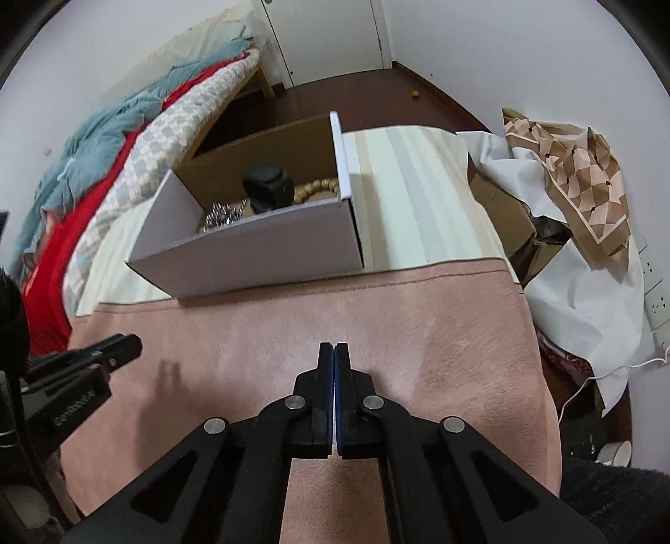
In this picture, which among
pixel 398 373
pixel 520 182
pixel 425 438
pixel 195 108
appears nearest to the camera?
pixel 425 438

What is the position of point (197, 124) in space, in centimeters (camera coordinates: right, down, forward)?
(-41.3, -48.7, 59.5)

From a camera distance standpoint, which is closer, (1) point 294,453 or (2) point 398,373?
(1) point 294,453

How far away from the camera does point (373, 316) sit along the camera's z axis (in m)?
0.17

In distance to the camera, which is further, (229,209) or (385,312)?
(229,209)

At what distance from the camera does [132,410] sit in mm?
169

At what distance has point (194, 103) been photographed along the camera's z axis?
2.124 feet

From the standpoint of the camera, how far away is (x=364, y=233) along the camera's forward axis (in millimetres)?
206

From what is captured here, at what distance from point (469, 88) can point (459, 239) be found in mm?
1187

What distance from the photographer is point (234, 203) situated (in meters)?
0.26

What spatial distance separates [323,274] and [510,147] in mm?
717

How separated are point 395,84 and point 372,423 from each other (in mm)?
1958

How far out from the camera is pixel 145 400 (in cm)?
17.3

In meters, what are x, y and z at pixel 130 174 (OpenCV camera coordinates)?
(-0.472, -0.256, 0.421)

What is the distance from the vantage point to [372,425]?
6.9 centimetres

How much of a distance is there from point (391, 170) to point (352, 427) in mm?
237

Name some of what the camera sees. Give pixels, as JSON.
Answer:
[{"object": "wall sockets", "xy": [657, 301]}]

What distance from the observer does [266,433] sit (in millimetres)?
60
